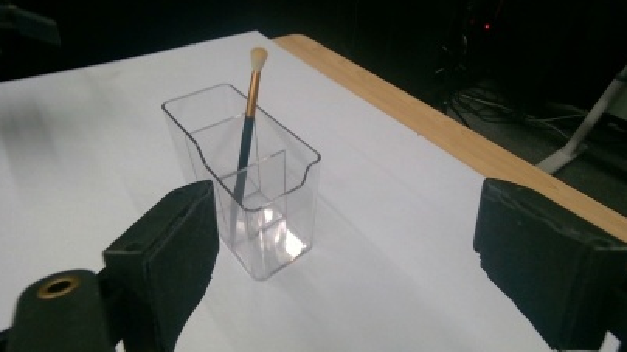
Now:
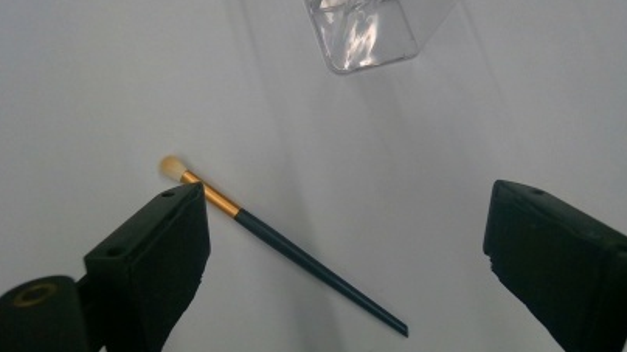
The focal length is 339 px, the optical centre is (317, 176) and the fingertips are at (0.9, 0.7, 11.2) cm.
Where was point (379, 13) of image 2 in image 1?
[277, 229]
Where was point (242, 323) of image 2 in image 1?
out of view
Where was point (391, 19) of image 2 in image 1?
[286, 230]
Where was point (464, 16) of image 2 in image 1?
[333, 210]
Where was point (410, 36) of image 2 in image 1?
[302, 237]
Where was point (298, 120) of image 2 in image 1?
[242, 326]
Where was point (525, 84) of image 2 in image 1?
[391, 236]
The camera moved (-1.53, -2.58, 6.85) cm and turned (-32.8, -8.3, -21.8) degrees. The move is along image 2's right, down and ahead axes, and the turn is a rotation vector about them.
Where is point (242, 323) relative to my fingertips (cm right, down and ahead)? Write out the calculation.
Match in image 1: out of view, so can't triangulate
Depth by eye ≈ 16.7 cm
Right of the camera = (x - centre x) × depth / focal length = (242 - 317) × 16.7 / 339 = -3.7 cm
Down from the camera = (y - centre y) × depth / focal length = (323 - 176) × 16.7 / 339 = 7.2 cm
Offset = (right, down, depth) - fingertips = (-3.7, 7.2, 16.7) - (0.9, 0.7, 11.2) = (-4.6, 6.5, 5.5) cm
Between the fingers? no
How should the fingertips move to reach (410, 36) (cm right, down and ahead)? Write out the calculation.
Match in image 1: (302, 237)
Lens distortion: small
Corrected for the turn = (302, 237) rotated by (32.8, 8.3, 21.8) degrees = (368, 39)
Shift in x = 368 - 410 = -42 px
Pixels from centre = 368 - 317 = 51 px
Depth = (focal length × move right - pixels from centre × move ahead) / shift = (339 × (-1.53) - 51 × 6.85) / (-42) = (-518.67 - 349.35) / (-42) = -868.02 / (-42) = 20.7 cm
Right of the camera = (x - centre x) × depth / focal length = (410 - 317) × 20.7 / 339 = 5.7 cm
Down from the camera = (y - centre y) × depth / focal length = (36 - 176) × 20.7 / 339 = -8.5 cm
Offset = (right, down, depth) - fingertips = (5.7, -8.5, 20.7) - (0.9, 0.7, 11.2) = (4.8, -9.2, 9.5) cm
Between the fingers? no
